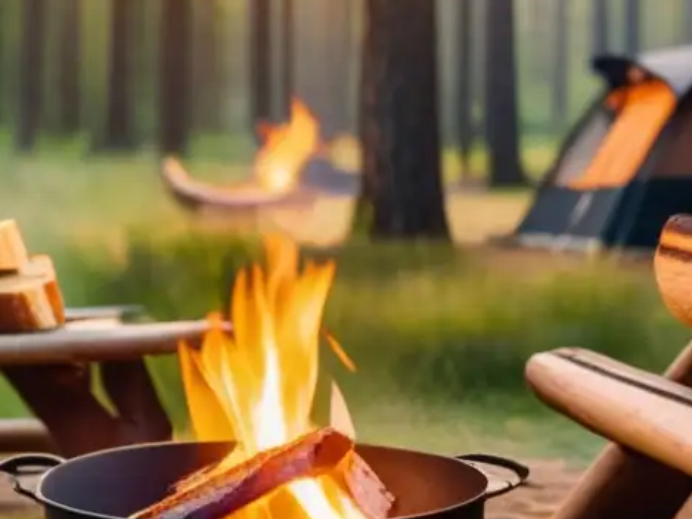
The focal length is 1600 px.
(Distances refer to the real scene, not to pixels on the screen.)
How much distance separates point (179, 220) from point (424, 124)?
400 cm

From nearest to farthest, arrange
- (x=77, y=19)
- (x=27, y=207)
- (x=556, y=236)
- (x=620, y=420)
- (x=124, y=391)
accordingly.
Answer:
(x=620, y=420)
(x=124, y=391)
(x=556, y=236)
(x=27, y=207)
(x=77, y=19)

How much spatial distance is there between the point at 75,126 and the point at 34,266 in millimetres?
35125

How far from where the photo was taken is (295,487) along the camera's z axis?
10.8 ft

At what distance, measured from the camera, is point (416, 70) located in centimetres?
1296

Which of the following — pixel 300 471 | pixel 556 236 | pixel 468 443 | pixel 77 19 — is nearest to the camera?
pixel 300 471

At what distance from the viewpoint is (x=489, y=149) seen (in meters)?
22.9

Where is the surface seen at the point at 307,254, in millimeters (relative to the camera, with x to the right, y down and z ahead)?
(-291, -39, 12153)

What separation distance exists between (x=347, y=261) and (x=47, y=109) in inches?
1741

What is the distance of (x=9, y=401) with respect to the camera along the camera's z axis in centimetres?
787

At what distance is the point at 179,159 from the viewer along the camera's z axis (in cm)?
2616

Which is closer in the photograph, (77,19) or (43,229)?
(43,229)

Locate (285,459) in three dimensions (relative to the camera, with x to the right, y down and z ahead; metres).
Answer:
(-0.12, 0.39, 3.13)

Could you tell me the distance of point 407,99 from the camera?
12976 mm

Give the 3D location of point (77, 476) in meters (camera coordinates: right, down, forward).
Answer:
(-0.58, 0.47, 3.48)

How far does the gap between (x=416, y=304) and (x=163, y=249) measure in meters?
3.23

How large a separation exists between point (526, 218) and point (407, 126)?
225 cm

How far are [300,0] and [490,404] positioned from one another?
67705mm

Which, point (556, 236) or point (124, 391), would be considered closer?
point (124, 391)

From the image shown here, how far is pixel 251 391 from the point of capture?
3.82 metres

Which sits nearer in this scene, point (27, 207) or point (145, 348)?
point (145, 348)

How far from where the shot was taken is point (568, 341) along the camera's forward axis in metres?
8.88

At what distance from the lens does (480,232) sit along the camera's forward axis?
16073 mm
